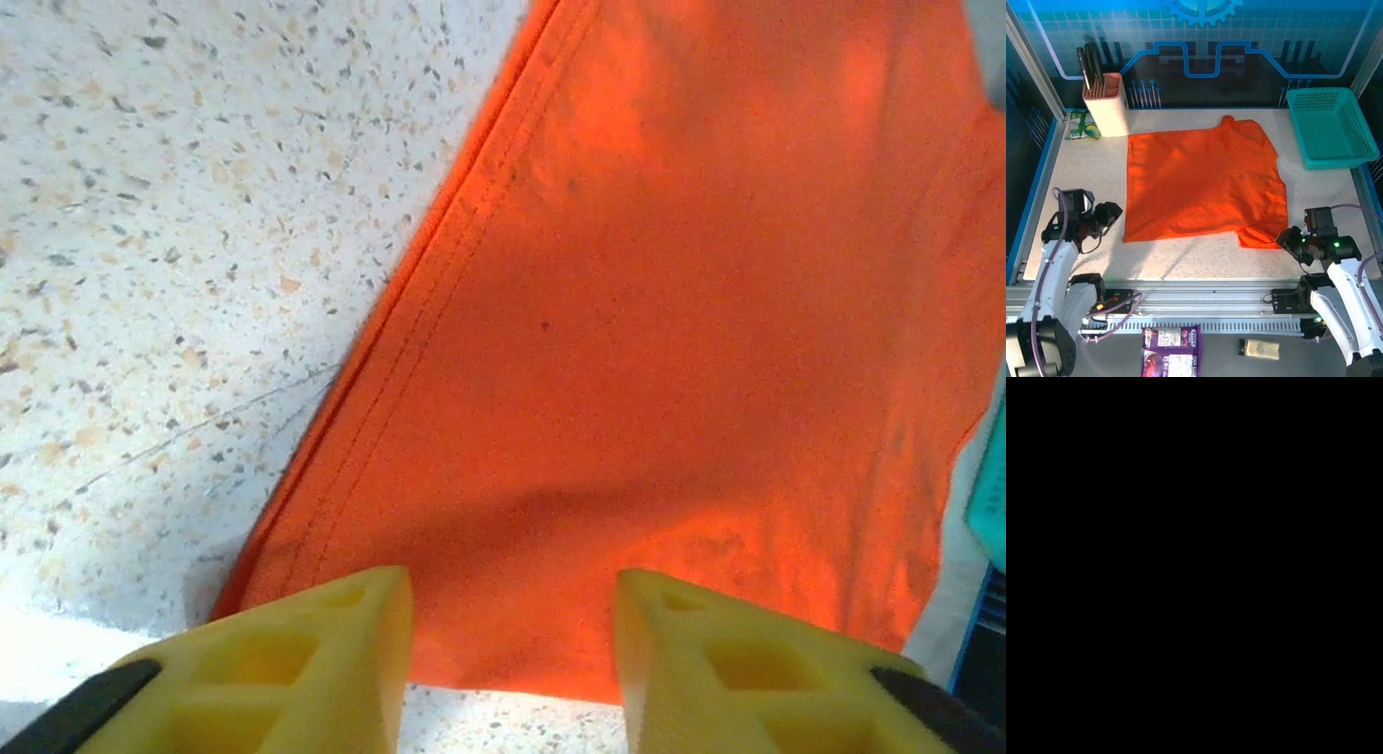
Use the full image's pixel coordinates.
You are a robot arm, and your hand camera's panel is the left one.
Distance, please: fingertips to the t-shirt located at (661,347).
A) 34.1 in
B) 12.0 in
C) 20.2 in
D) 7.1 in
D
